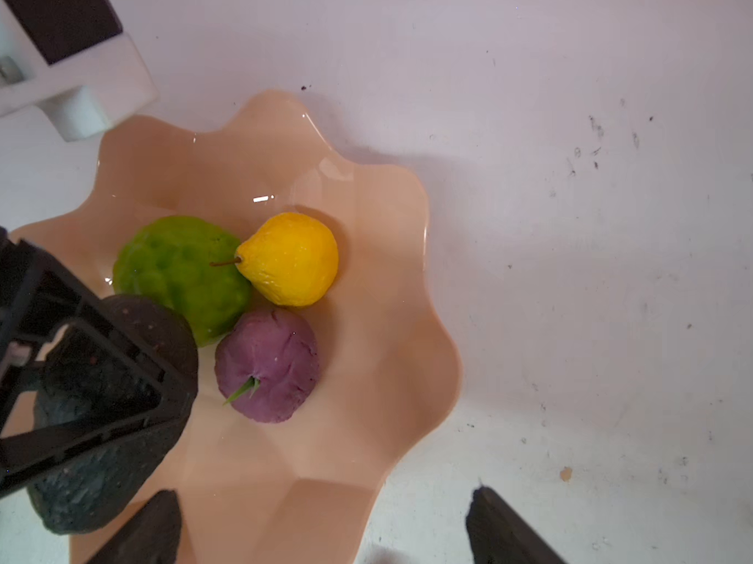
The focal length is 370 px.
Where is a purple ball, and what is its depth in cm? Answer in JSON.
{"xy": [266, 351], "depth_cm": 18.5}
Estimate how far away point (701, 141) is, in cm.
25.7
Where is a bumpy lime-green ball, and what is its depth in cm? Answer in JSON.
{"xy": [164, 269], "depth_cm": 18.8}
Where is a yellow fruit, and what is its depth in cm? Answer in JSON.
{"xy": [288, 257], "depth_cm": 19.2}
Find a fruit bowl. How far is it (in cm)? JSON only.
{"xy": [277, 486], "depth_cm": 19.8}
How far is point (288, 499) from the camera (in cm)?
19.1
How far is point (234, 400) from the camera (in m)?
0.19
